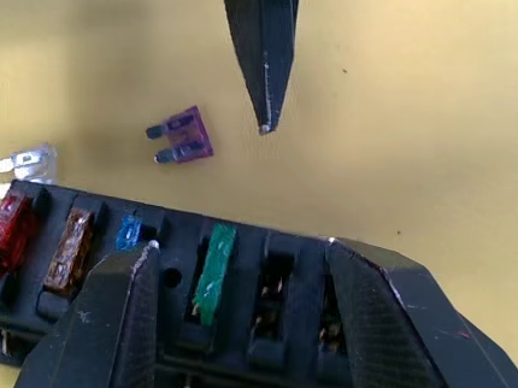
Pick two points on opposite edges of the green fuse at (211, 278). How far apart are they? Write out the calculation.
Real span ≈ 2.4 cm
Edge pixels: (201, 320), (225, 225)
Apparent span = √((225 − 201)² + (320 − 225)²) = 98 px
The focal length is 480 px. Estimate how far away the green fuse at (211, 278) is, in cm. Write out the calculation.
Depth = focal length × real span ÷ apparent span = 480 × 2.4 ÷ 98 = 11.8 cm
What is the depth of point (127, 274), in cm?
7.9
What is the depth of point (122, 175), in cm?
15.3
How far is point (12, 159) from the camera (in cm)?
15.2
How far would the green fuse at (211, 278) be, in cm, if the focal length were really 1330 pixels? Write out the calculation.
Depth = focal length × real span ÷ apparent span = 1330 × 2.4 ÷ 98 = 32.6 cm
